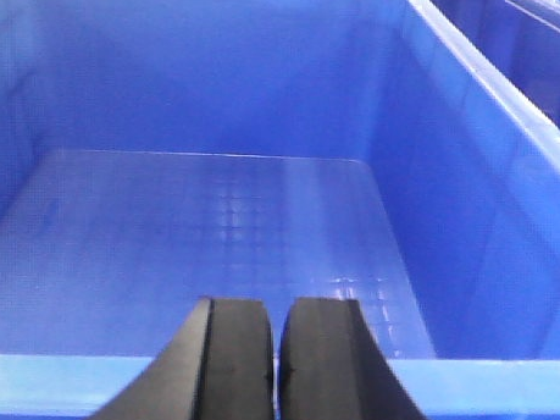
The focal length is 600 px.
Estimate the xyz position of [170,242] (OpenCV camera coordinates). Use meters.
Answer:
(-0.080, 0.024, 0.434)

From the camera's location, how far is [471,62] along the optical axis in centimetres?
33.2

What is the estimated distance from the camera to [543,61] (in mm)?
489

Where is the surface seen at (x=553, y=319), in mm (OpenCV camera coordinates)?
(100, 40, 227)

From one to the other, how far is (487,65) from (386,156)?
5.72 inches

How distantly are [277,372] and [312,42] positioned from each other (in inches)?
17.03

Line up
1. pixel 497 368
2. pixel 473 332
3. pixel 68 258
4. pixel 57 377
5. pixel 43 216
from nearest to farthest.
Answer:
pixel 57 377
pixel 497 368
pixel 473 332
pixel 68 258
pixel 43 216

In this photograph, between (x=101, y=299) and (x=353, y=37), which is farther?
(x=353, y=37)

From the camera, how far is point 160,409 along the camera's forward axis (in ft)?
0.264

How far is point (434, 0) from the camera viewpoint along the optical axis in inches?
23.06

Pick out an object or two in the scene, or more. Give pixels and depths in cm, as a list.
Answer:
- empty-looking bin [478,197]: 29.9 cm

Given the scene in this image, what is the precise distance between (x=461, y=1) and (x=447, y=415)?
1.636ft

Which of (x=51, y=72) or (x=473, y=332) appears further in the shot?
(x=51, y=72)

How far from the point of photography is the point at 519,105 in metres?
0.283

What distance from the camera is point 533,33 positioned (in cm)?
50.1

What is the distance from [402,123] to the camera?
0.437 metres

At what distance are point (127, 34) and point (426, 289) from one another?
12.15 inches

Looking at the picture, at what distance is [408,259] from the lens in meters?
0.409
